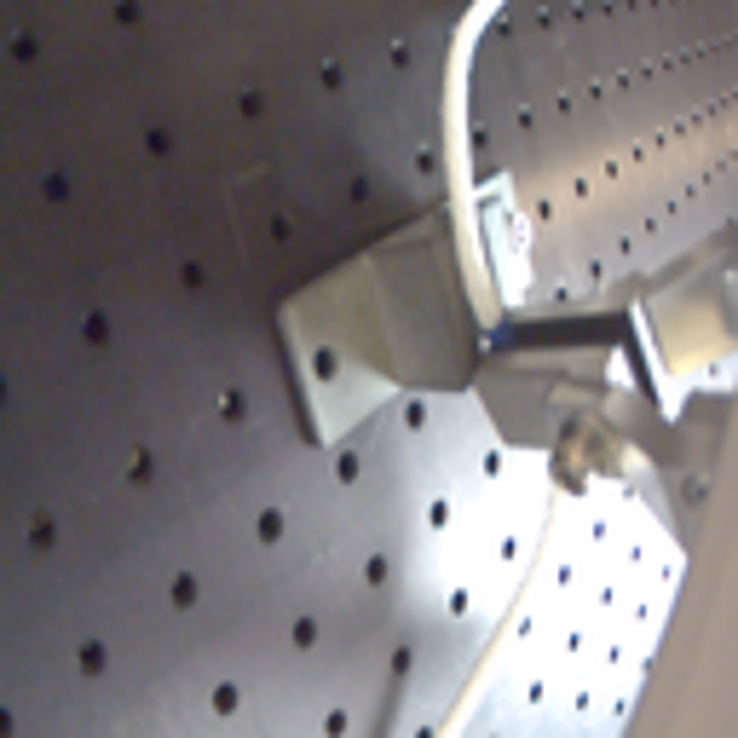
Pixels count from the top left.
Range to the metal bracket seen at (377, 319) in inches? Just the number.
6.2
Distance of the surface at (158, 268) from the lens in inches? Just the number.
5.0
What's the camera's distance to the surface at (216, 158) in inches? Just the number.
5.3
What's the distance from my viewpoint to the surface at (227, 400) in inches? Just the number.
5.7
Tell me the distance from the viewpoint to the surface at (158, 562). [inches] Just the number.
5.1
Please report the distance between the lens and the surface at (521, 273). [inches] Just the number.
7.7
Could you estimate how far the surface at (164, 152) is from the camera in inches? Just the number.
5.3
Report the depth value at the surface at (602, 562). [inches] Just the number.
9.2
